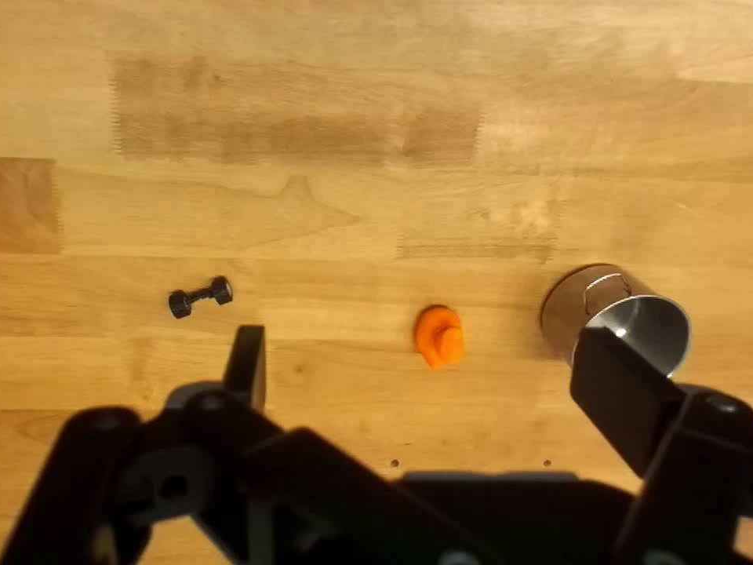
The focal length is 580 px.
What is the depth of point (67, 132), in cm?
42.3
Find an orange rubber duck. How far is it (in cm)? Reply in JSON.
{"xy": [439, 337], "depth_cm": 47.9}
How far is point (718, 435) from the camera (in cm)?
10.3
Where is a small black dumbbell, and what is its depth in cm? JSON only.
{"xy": [201, 296], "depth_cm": 48.0}
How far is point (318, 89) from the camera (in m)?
0.420
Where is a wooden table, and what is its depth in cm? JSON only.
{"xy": [293, 213], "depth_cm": 45.9}
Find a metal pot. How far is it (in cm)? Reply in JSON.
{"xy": [575, 304], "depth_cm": 47.2}
